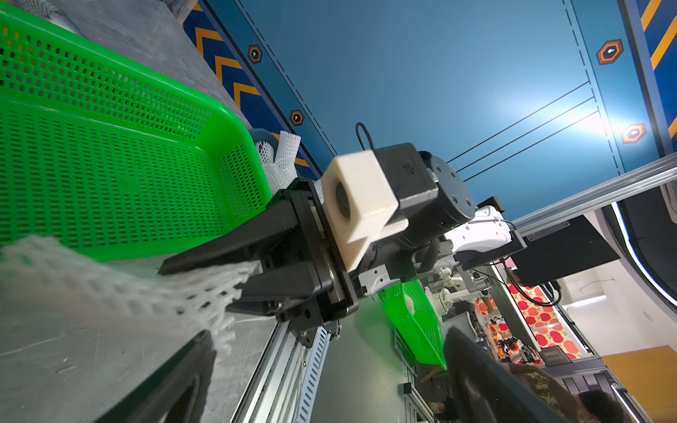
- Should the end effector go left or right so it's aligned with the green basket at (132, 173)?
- Left
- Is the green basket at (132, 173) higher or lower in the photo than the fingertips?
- Higher
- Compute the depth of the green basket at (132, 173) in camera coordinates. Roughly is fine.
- Roughly 14 in
